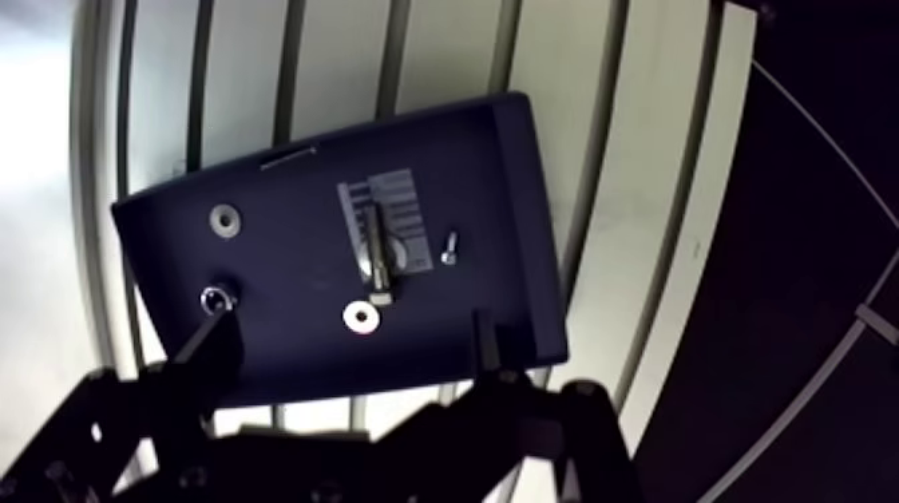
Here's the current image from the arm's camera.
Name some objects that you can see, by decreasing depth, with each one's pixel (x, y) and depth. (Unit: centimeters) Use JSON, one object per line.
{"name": "silver metal washer", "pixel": [360, 317], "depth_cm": 26.0}
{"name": "silver metal washer", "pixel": [397, 258], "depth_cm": 24.6}
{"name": "silver metal washer", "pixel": [224, 218], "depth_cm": 24.5}
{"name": "dark blue tray", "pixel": [273, 224], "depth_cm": 24.5}
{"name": "small silver screw", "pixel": [448, 256], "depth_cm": 24.0}

